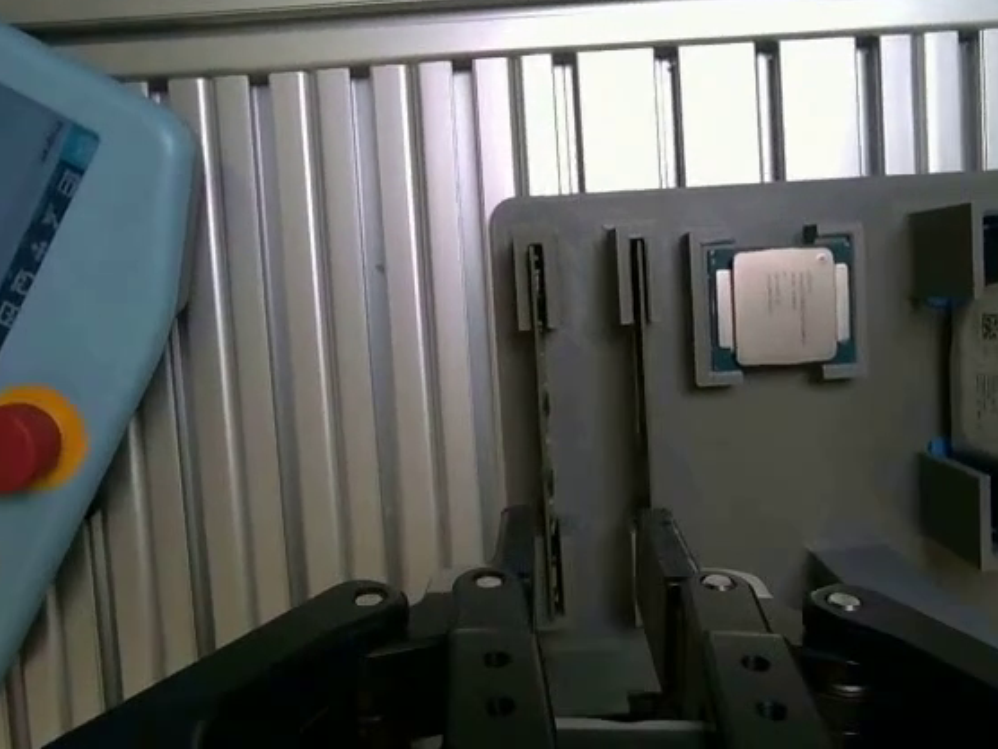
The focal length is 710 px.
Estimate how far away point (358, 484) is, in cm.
28.5
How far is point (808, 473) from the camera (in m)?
0.275
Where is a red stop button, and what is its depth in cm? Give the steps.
Position in the image: (9, 444)
Opposite edges: (8, 405), (8, 493)
Apparent size = 493 - 405 = 88 px
Physical size: about 2.9 cm
Depth = focal length * physical size / apparent size = 710 * 2.9 / 88 = 23.4 cm
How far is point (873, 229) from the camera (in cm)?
27.1
